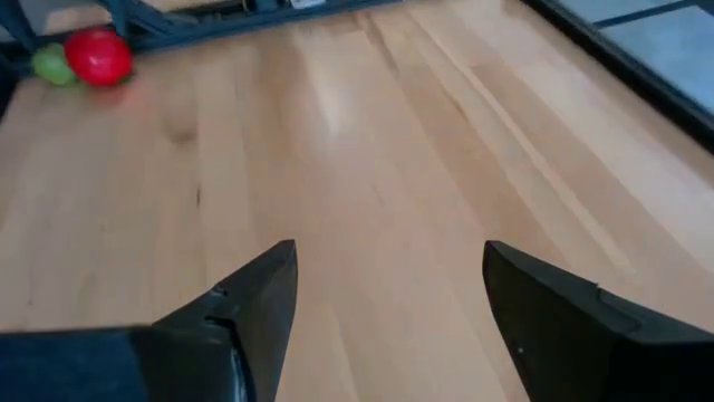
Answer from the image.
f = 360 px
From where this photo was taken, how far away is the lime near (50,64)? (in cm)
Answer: 45.3 centimetres.
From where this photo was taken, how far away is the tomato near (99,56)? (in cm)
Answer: 44.7 centimetres.
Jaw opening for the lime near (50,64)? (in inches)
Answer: 1.5 inches.
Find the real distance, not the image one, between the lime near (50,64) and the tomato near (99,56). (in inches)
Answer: 2.6 inches.
